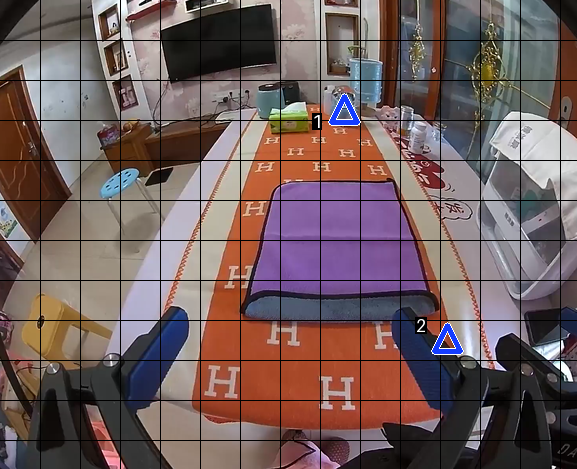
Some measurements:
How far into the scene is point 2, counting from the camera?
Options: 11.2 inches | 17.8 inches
11.2 inches
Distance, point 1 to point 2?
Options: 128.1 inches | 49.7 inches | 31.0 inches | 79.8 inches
31.0 inches
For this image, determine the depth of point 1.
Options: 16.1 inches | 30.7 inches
30.7 inches
